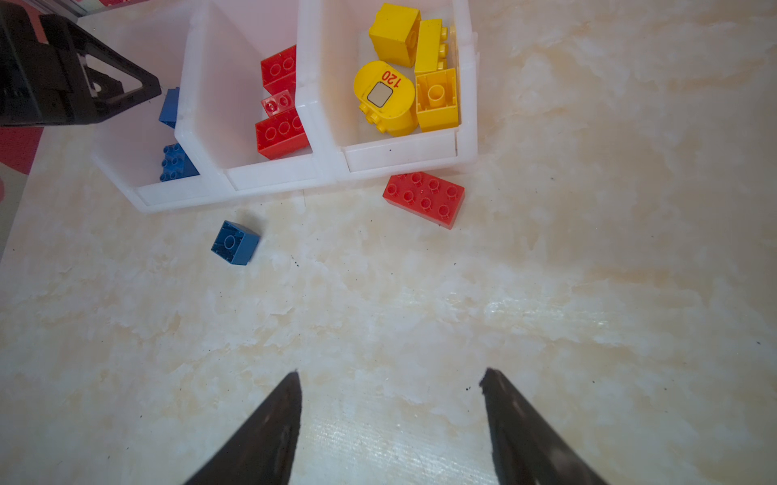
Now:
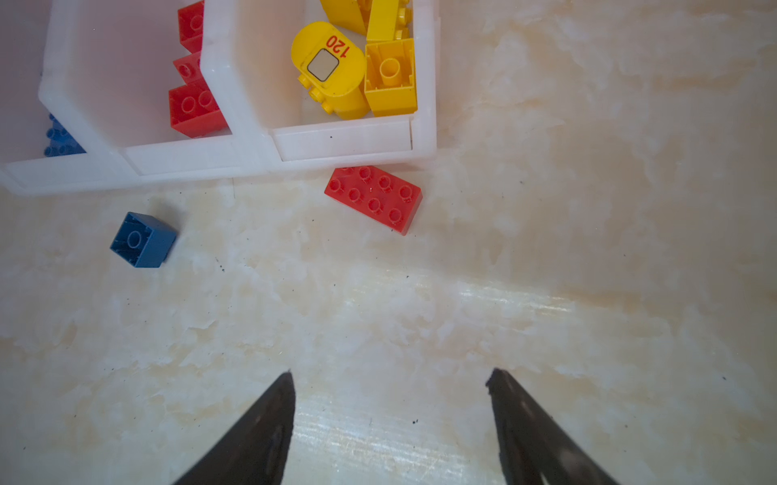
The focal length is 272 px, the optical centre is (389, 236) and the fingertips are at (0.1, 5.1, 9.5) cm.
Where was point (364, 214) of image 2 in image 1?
[416, 212]
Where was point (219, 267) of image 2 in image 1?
[294, 263]
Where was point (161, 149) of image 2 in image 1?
[254, 169]
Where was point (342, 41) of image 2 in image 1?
[395, 74]
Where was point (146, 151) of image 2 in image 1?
[243, 171]
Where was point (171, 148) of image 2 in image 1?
[262, 167]
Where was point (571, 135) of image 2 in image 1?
[595, 136]
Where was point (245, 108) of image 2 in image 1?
[325, 131]
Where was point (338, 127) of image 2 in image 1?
[397, 141]
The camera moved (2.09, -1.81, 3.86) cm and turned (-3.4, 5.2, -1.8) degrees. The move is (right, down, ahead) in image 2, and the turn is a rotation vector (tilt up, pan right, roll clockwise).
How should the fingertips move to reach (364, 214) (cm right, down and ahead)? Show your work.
In image 1: (416, 212)
Lens distortion: small
Corrected for the turn = (416, 212) rotated by (3.4, -5.2, 1.8) degrees = (392, 196)
Shift in x = 392 − 364 = 28 px
Pixels from centre = 392 − 389 = 3 px
Depth = (focal length × move right − pixels from centre × move ahead) / shift = (272 × 2.09 − 3 × 3.86) / 28 = (568.48 − 11.58) / 28 = 556.9 / 28 = 19.9 cm
Right of the camera = (x − centre x) × depth / focal length = (364 − 389) × 19.9 / 272 = -1.8 cm
Down from the camera = (y − centre y) × depth / focal length = (214 − 236) × 19.9 / 272 = -1.6 cm
Offset = (right, down, depth) − fingertips = (-1.8, -1.6, 19.9) − (0.1, 5.1, 9.5) = (-1.9, -6.7, 10.4) cm
Is that point where the fingertips would close? no
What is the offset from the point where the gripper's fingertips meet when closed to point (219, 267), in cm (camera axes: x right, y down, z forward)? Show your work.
In image 1: (294, 263)
Lens distortion: small
Corrected for the turn = (294, 263) rotated by (3.4, -5.2, 1.8) degrees = (265, 244)
Shift in x = 265 − 219 = 46 px
Pixels from centre = 265 − 389 = -124 px
Depth = (focal length × move right − pixels from centre × move ahead) / shift = (272 × 2.09 − (-124) × 3.86) / 46 = (568.48 − (-478.64)) / 46 = 1047.12 / 46 = 22.8 cm
Right of the camera = (x − centre x) × depth / focal length = (219 − 389) × 22.8 / 272 = -14.2 cm
Down from the camera = (y − centre y) × depth / focal length = (267 − 236) × 22.8 / 272 = 2.6 cm
Offset = (right, down, depth) − fingertips = (-14.2, 2.6, 22.8) − (0.1, 5.1, 9.5) = (-14.3, -2.5, 13.3) cm
Is that point where the fingertips would close? no
